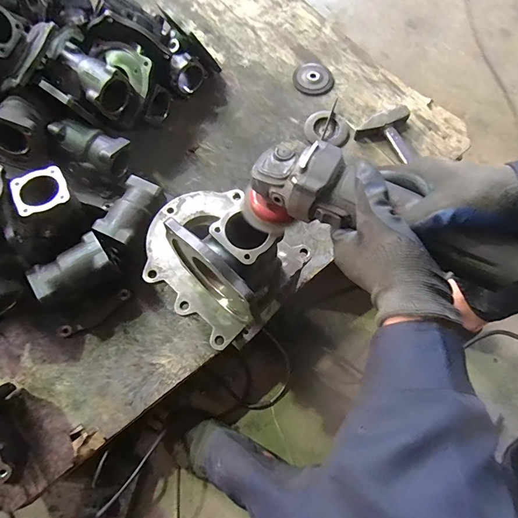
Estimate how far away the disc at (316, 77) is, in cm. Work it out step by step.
Edges: (292, 79), (334, 79)
Real size ≈ 10.1 cm
Size in the image = 334 − 292 = 42 px
Focal length ≈ 370 px
Depth = focal length × real size ÷ size in the image = 370 × 10.1 ÷ 42 = 89.0 cm
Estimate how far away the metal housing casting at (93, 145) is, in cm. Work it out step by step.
Edges: (48, 131), (128, 159)
Real size ≈ 15.7 cm
Size in the image = √((128 − 48)² + (159 − 131)²) = 85 px
Depth = focal length × real size ÷ size in the image = 370 × 15.7 ÷ 85 = 68.3 cm
